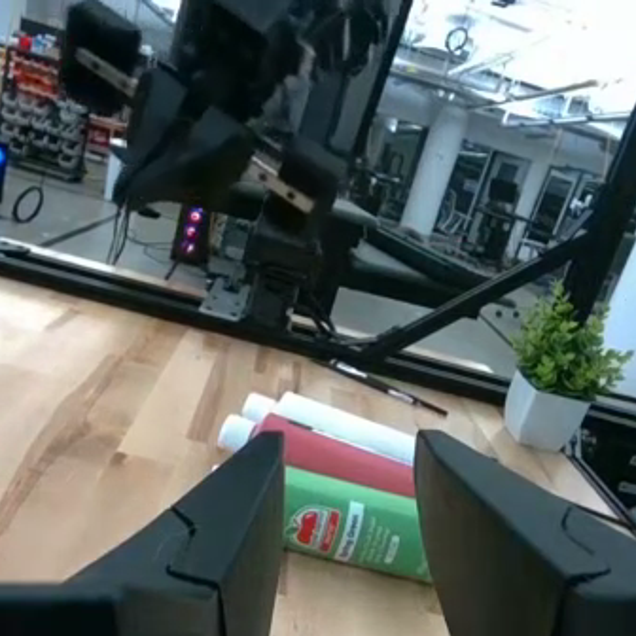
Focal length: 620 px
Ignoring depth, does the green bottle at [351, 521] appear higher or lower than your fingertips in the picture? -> Lower.
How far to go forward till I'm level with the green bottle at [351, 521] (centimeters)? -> Approximately 21.6 cm.
